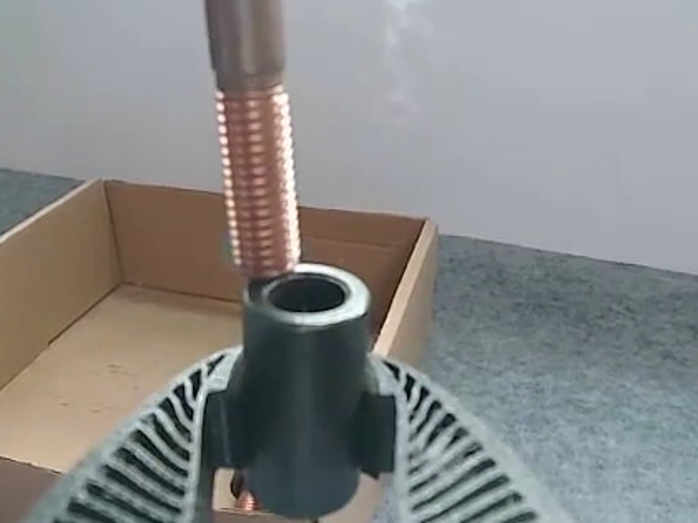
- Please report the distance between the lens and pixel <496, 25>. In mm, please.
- The depth is 411 millimeters.
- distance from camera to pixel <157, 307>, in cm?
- Looks like 41.7 centimeters.
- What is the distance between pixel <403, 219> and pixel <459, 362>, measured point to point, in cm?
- roughly 7.7 centimeters
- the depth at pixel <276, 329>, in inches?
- Roughly 4.0 inches from the viewpoint.
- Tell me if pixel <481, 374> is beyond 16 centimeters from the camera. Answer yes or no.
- Yes.
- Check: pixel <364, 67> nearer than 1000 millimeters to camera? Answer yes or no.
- Yes.
